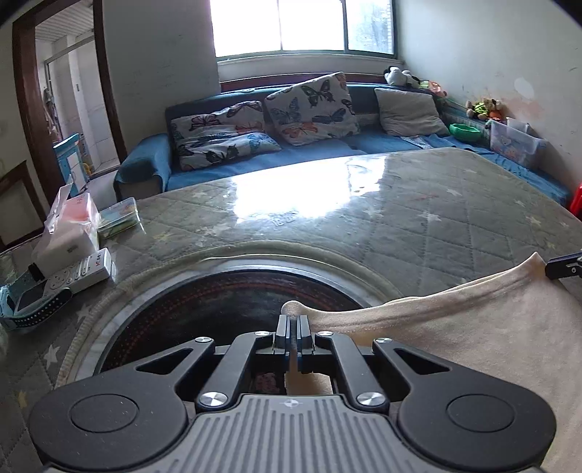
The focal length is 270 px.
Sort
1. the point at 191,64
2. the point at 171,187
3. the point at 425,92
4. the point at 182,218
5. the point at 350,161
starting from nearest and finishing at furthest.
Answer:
the point at 182,218, the point at 350,161, the point at 171,187, the point at 191,64, the point at 425,92

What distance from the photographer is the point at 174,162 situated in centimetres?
139.5

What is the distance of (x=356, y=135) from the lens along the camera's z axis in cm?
170.1

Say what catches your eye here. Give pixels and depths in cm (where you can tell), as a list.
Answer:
- round dark hob (218, 298): 21.2 cm
- blue sofa (226, 169): 129.4 cm
- remote (84, 271): 21.7 cm
- watch (32, 302)
- tissue pack (69, 233): 22.2 cm
- bright window (301, 26)

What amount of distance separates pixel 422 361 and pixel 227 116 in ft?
5.629

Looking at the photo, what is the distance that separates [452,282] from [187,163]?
4.723ft

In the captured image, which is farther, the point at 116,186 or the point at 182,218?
the point at 116,186

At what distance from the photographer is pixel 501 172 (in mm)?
404

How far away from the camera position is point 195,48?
1294 millimetres

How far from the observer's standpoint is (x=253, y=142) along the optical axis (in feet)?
4.638

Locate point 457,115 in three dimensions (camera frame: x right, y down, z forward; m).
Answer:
(1.406, -1.204, 1.730)

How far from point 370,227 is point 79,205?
36.0 centimetres

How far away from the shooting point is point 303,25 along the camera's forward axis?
6.192 feet

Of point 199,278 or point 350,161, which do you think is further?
point 350,161

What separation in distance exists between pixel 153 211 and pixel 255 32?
252.2 cm

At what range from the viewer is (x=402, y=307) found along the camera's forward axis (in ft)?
0.527

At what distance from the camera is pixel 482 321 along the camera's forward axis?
0.501 ft

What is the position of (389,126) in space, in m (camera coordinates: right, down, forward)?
(0.731, -0.978, 1.749)
